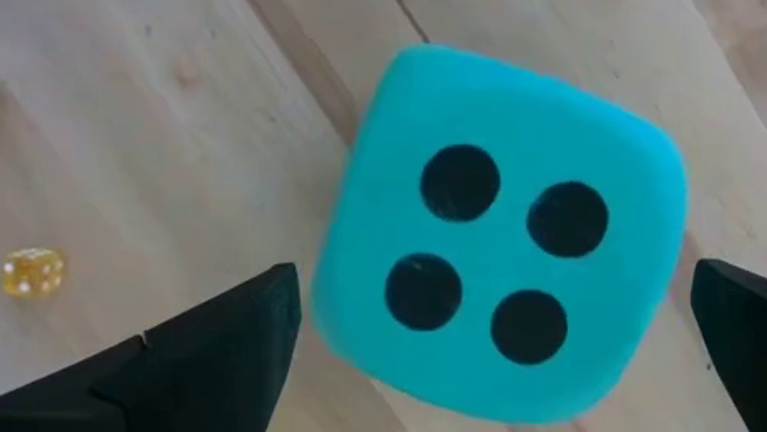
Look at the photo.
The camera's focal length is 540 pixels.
Project the centers of the teal die seen at x=505, y=235 and the soft orange-red die seen at x=34, y=270 onto the image's horizontal axis. Which end of the resulting interval, left or right, comes from the soft orange-red die seen at x=34, y=270? -> left
If someone looks at a mirrored copy of this photo, which side, right or left, should they search for the soft orange-red die seen at x=34, y=270? -> right
Moving at the same steady speed straight from the camera, which could the gripper reach first, the soft orange-red die seen at x=34, y=270 or the teal die seen at x=505, y=235? -> the teal die
